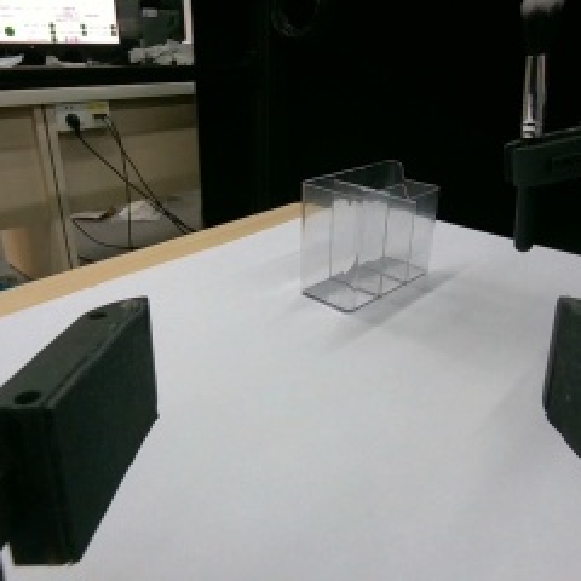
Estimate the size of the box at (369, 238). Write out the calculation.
Actual span ≈ 12.4 cm
Endpoints: (369, 165), (369, 301)
Span in pixels = 301 − 165 = 136 px
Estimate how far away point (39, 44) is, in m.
1.73
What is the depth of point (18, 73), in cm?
108.9
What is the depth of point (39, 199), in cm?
157.9
